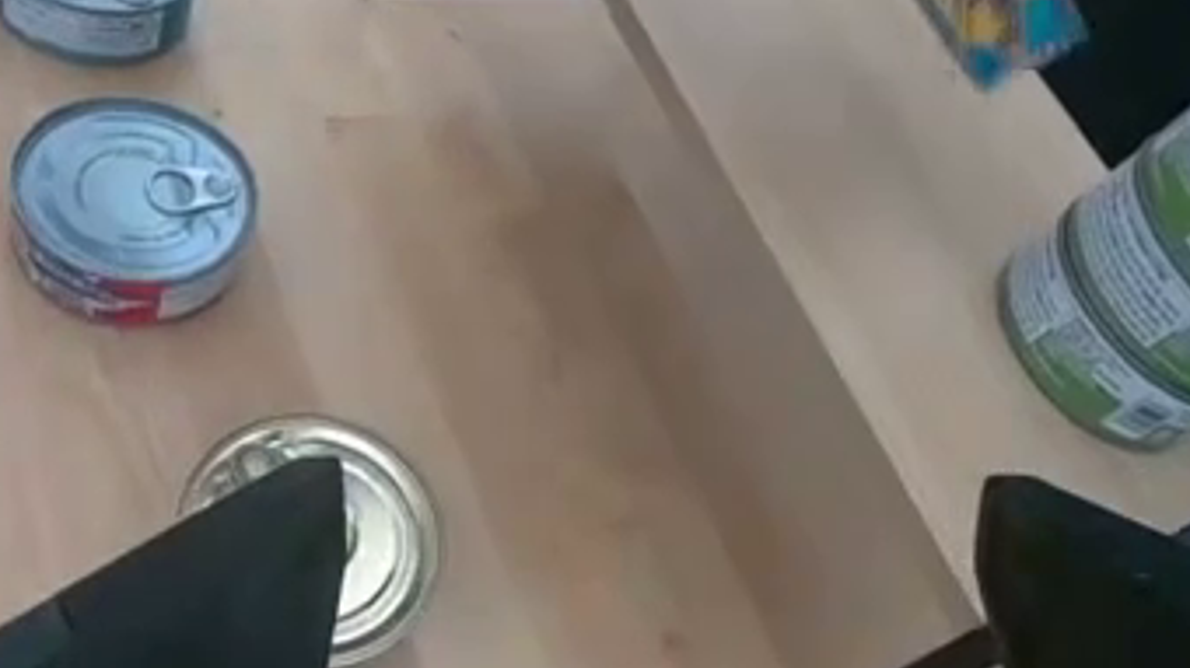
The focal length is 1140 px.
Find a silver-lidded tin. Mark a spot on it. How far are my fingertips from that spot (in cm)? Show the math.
Where the fingertips would meet: at (680, 510), depth ≈ 10.9 cm
Silver-lidded tin: at (131, 180), depth ≈ 41.9 cm
Forward = object depth − fingertip depth = 41.9 − 10.9 = 31.0 cm
Right of the fingertips ≈ -17.3 cm
Down from the fingertips ≈ -7.0 cm
Distance = √(forward² + right² + down²) = √(31.0² + (-17.3)² + (-7.0)²) = 36.2 cm
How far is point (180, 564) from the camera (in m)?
0.079
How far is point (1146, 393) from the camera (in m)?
0.341
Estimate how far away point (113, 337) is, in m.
0.414
